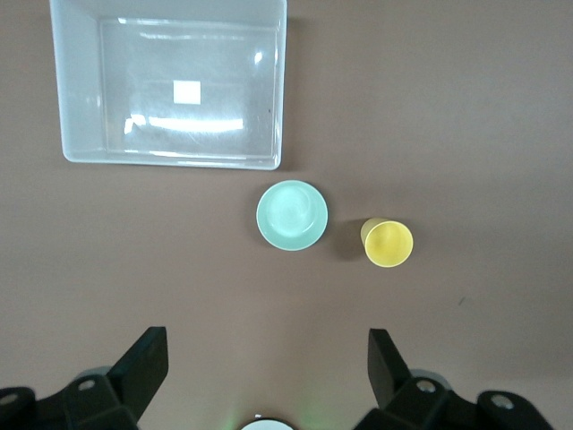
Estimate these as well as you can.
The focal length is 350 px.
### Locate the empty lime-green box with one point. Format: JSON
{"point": null}

### For this image, determine the depth of the mint-green bowl. Report lengths in mm. Format: JSON
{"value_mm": 626}

### Depth reading at the yellow cup, in mm? Format: JSON
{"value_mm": 596}

